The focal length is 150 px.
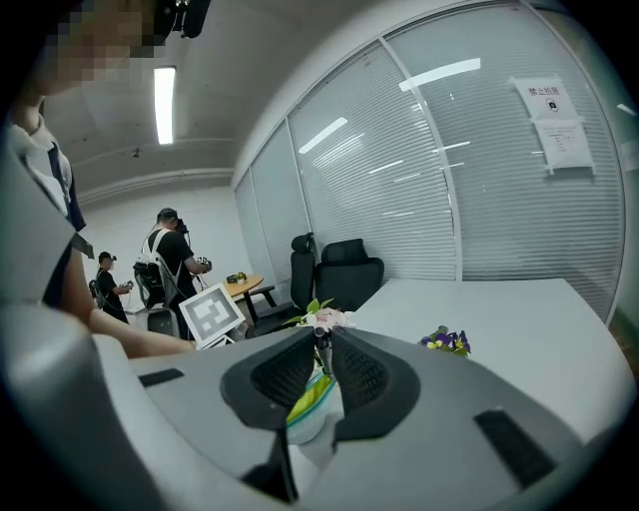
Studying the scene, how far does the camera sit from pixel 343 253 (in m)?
1.04

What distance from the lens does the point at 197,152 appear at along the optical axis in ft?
6.89

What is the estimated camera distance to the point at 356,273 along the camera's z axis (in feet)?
3.14

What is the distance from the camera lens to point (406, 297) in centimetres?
65.7

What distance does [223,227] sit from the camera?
8.681 ft

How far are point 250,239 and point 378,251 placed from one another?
7.799ft

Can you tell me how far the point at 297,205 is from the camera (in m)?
1.43

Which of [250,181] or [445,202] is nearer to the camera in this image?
[445,202]

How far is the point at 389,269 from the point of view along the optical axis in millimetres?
935

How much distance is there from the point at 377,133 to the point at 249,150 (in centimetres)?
205.5

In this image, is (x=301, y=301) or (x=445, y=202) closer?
(x=445, y=202)

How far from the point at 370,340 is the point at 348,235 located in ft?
3.45

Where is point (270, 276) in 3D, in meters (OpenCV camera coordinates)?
(-0.838, 0.372, 2.330)

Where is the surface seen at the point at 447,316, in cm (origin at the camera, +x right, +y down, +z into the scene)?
(45.8, 23.1, 43.5)

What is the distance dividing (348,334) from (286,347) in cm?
4.2

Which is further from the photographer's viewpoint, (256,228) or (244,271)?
(244,271)

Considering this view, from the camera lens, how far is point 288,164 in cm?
138.6
